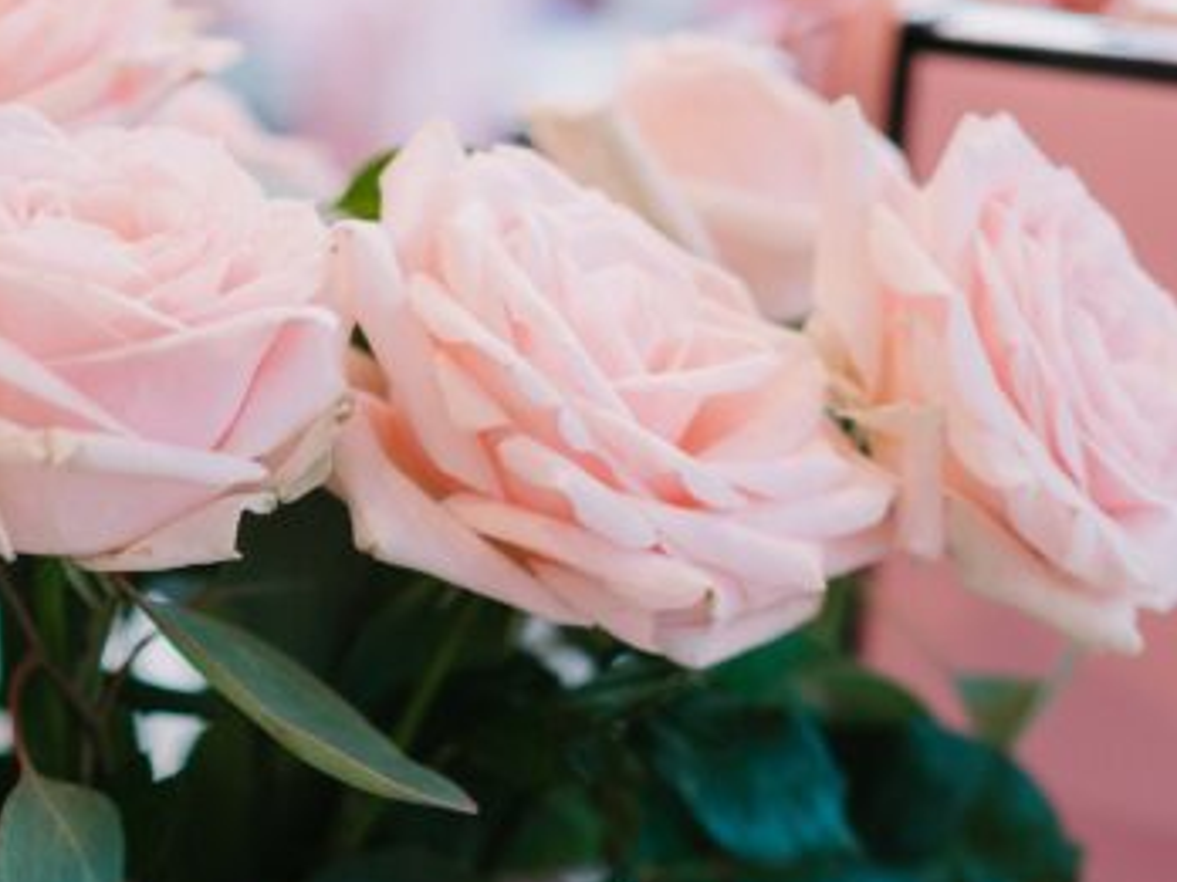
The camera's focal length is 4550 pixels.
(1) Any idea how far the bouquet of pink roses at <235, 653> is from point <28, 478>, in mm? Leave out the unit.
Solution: 53
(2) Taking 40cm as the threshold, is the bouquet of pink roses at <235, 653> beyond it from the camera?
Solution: yes
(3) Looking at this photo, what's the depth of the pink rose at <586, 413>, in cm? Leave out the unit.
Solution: 67.4
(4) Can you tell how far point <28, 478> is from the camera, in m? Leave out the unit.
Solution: 0.656
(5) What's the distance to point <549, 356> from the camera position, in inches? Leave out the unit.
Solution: 26.6
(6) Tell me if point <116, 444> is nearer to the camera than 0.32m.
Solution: no
